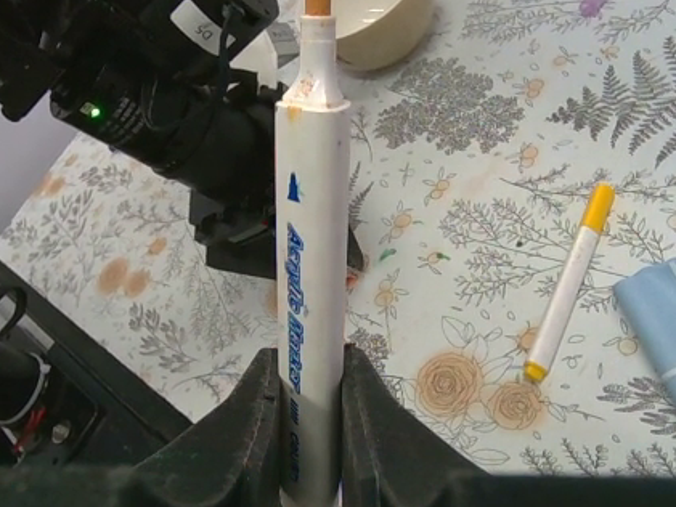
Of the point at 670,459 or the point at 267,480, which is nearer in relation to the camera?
the point at 267,480

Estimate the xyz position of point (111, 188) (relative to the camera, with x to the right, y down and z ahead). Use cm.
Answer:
(-24.3, -6.9, 67.1)

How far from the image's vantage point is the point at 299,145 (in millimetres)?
101

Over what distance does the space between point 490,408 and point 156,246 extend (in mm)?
353

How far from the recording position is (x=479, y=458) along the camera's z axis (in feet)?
1.091

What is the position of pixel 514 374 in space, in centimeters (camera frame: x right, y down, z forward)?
(9.7, 6.7, 34.7)

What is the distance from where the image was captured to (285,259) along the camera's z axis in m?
0.111

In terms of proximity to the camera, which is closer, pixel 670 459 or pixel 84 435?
pixel 670 459

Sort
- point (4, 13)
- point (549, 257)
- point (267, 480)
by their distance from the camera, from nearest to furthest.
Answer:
point (267, 480) → point (4, 13) → point (549, 257)

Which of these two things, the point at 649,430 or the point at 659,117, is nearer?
the point at 649,430

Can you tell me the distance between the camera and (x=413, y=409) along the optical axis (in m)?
0.365

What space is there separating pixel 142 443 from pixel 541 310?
304mm

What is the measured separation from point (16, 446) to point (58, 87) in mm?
354

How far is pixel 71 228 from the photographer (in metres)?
0.671

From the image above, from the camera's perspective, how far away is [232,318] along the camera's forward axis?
47.8 centimetres

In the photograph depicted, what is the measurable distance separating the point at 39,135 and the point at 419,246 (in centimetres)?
58.5

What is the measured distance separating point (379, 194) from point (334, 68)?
1.213ft

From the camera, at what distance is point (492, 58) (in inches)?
19.01

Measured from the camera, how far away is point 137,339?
0.522 m

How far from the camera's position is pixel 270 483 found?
0.092 metres

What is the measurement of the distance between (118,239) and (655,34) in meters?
0.482

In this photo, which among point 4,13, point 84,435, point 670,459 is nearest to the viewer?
point 4,13

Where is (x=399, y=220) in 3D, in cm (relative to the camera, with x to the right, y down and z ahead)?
(4.2, -2.3, 44.6)
